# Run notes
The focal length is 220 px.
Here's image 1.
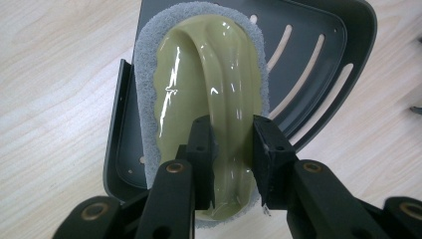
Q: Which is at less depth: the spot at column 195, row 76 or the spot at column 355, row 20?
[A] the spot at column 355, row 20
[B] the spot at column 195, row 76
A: [B]
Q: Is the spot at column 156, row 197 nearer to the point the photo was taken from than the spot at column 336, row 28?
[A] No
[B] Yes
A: [B]
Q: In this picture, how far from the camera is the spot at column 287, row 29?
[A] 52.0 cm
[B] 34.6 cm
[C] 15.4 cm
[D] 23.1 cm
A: [D]
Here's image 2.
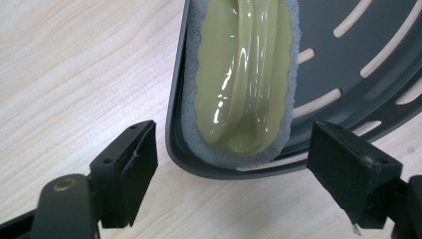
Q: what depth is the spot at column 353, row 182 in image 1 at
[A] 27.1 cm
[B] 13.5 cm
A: [A]
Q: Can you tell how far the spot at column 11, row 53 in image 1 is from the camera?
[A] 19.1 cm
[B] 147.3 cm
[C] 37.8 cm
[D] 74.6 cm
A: [A]
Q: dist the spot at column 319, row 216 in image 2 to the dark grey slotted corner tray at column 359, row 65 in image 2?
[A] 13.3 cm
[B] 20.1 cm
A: [A]
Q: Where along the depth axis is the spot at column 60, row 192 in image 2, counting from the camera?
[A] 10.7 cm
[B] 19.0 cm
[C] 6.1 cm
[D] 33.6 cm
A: [C]
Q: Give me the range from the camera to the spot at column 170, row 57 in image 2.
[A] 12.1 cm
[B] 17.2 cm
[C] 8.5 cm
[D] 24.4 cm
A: [B]
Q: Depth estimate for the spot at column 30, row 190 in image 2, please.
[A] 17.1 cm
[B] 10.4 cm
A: [A]
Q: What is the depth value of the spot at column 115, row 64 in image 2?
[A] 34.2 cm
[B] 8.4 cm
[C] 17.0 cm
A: [C]
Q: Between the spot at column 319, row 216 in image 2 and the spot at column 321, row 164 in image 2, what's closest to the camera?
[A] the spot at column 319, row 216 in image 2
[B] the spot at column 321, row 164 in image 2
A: [B]
